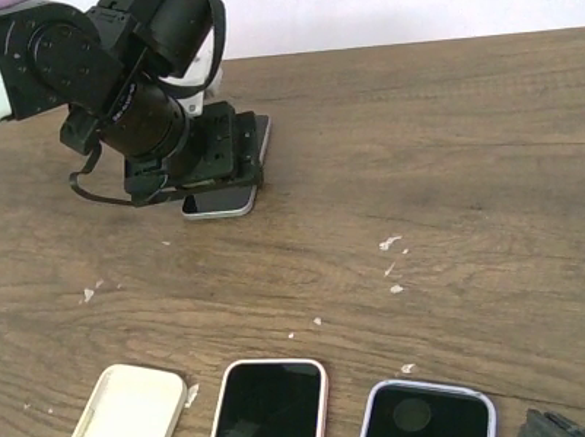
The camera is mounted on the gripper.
<question>Is pixel [312, 328] more than 0.2 metres from where the picture was taken?</question>
<answer>Yes</answer>
<question>Pixel [235, 184] is how far from the camera? (Unit: metres)</question>
<answer>0.474 metres</answer>
<question>Could you estimate how far pixel [410, 152] is from the camera? (Unit: metres)</question>
<answer>0.531 metres</answer>
